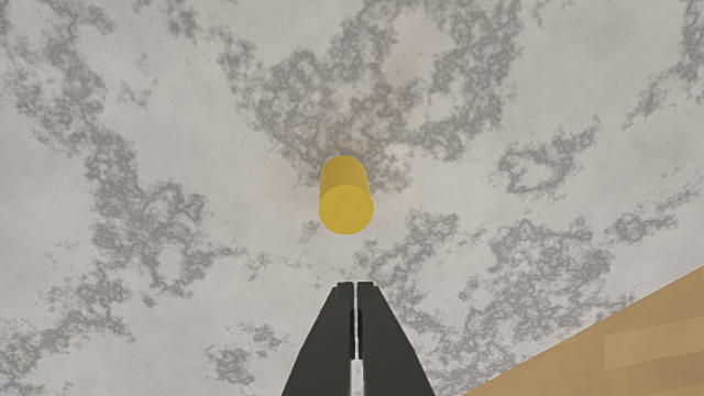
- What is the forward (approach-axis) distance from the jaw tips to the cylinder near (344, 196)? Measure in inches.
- 3.5 in.
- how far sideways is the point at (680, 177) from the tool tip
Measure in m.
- Right 0.223 m.
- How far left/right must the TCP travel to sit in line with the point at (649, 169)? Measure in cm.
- Right 20.0 cm.
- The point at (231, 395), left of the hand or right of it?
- Left.
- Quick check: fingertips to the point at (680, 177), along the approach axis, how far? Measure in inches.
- 6.0 in.
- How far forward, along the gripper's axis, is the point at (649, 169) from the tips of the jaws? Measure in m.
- 0.151 m.
